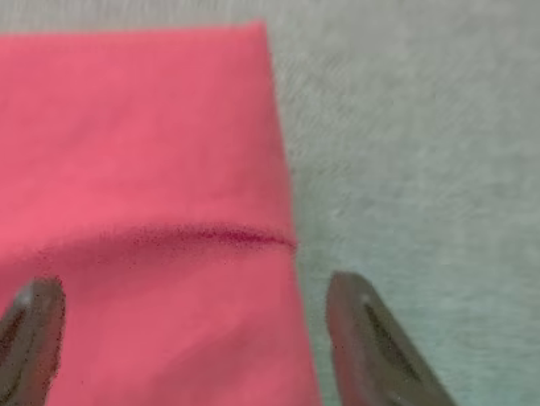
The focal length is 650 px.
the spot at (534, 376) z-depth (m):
0.151
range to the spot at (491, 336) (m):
0.155
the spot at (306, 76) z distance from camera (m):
0.186
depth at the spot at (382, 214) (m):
0.168
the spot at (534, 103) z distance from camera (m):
0.181
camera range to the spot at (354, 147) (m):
0.176
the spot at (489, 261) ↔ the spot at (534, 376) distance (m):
0.028
